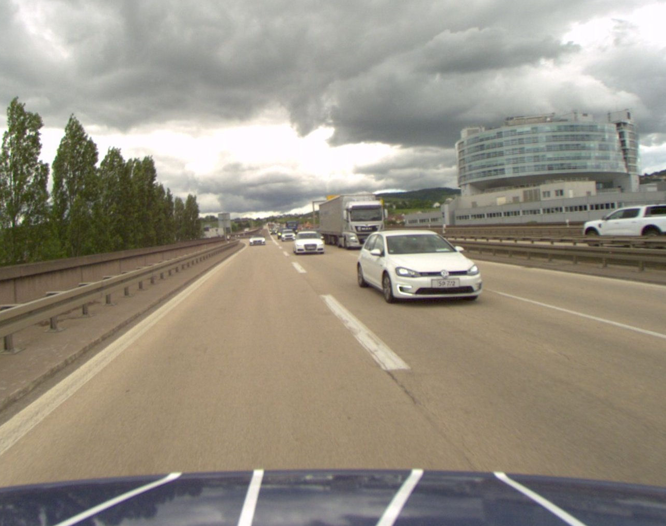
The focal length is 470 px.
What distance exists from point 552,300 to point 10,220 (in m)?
29.3

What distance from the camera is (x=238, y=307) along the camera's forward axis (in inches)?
404

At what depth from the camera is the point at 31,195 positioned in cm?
2688

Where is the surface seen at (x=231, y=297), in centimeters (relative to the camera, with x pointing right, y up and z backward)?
(-266, -88, -1172)

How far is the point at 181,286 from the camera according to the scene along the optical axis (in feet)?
45.0

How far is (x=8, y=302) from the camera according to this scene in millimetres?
7168

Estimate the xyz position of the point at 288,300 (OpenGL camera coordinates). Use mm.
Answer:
(-1113, -865, -10937)

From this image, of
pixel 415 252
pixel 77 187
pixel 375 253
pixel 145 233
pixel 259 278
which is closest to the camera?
pixel 415 252

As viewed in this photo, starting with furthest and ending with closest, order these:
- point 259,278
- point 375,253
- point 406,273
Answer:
1. point 259,278
2. point 375,253
3. point 406,273

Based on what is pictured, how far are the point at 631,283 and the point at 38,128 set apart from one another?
32.3 m

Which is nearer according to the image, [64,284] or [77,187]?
[64,284]

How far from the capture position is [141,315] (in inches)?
357

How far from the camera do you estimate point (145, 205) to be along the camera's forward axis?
56991mm

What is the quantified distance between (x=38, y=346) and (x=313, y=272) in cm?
1155

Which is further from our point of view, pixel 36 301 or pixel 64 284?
pixel 64 284

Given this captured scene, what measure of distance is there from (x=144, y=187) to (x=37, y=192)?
95.4 feet

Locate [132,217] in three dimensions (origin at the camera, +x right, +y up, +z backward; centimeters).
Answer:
(-2197, 489, -4801)

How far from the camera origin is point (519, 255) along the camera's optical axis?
2108 cm

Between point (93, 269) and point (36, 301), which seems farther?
point (93, 269)

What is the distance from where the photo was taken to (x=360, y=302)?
1053 centimetres

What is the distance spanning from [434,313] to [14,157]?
29.5 m

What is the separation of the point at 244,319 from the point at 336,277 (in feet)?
22.6

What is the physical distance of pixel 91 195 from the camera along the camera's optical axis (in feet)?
121
